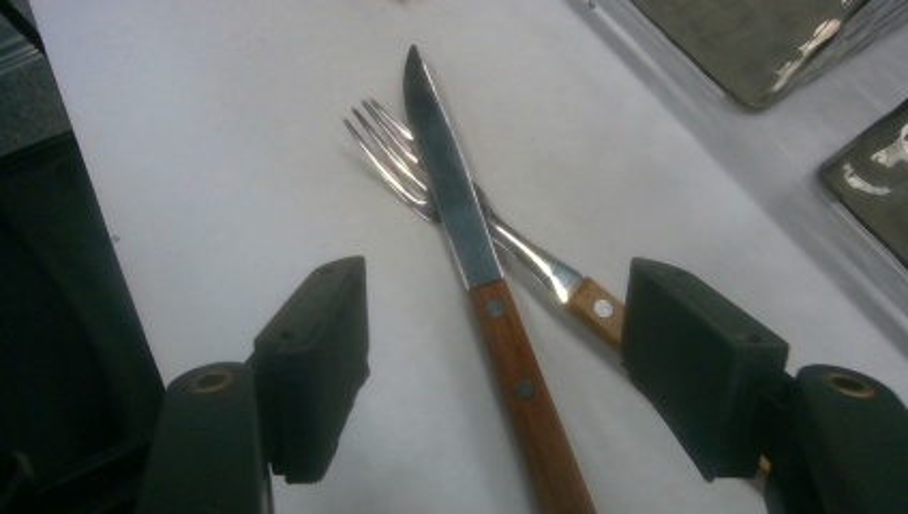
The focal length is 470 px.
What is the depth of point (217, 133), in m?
0.19
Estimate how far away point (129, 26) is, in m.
0.21
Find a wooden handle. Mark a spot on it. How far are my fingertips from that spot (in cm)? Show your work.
Where the fingertips would meet: at (490, 284), depth: about 11.2 cm
Wooden handle: at (502, 315), depth: about 15.1 cm
Ahead = object depth - fingertip depth = 15.1 - 11.2 = 3.9 cm
Right of the fingertips: about 0.7 cm
Down from the fingertips: about 1.3 cm
Distance = sqrt(ahead^2 + right^2 + down^2) = sqrt(3.9^2 + 0.7^2 + 1.3^2) = 4.2 cm
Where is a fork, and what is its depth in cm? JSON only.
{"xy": [574, 290], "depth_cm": 15.5}
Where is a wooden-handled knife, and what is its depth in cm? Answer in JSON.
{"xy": [560, 487], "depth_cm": 13.4}
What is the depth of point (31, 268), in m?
0.22
